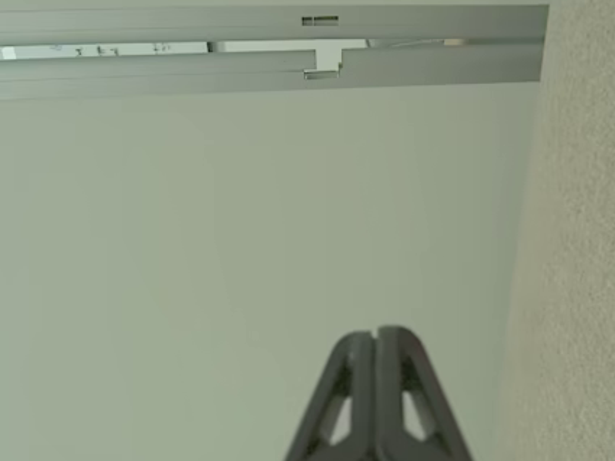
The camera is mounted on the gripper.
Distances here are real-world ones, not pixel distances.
The distance of point <168, 244> from point <35, 217> is about 13.5 centimetres.
The picture puts point <35, 217> at a depth of 75.0 centimetres.
The depth at point <211, 250> is 76.9 centimetres.
Point <171, 187> sits 74.3 centimetres from the camera.
From the lens, point <168, 244> is about 76.5 centimetres away.
From point <194, 247> to point <86, 415> it is 25.4 centimetres.
